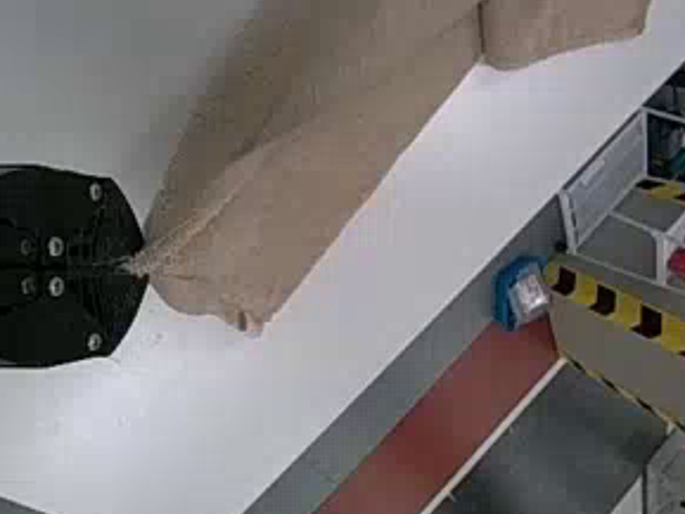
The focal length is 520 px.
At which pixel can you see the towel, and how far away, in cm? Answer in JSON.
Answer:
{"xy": [330, 157], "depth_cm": 42.6}

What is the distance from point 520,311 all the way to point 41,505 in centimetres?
207.5

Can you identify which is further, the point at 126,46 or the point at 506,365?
the point at 506,365

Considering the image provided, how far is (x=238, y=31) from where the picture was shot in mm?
352

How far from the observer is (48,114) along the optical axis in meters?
0.302

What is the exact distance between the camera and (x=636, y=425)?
4.660 metres

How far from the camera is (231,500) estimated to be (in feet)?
1.755

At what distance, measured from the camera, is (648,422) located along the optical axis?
193.25 inches

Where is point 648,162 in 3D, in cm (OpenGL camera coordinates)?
(143.9, 44.7, -249.0)

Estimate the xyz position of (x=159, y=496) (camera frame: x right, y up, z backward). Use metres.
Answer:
(-0.173, -0.227, -0.475)

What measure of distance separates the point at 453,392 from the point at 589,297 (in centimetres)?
72.8

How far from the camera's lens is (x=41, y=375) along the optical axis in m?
0.360

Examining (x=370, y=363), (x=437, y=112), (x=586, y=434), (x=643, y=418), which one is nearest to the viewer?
(x=437, y=112)

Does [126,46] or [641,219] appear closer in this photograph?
[126,46]

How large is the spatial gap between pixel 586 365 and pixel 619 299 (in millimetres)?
707

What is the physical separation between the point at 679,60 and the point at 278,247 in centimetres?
63.3

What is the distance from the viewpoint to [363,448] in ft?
7.078

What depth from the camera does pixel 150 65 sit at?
32.6cm
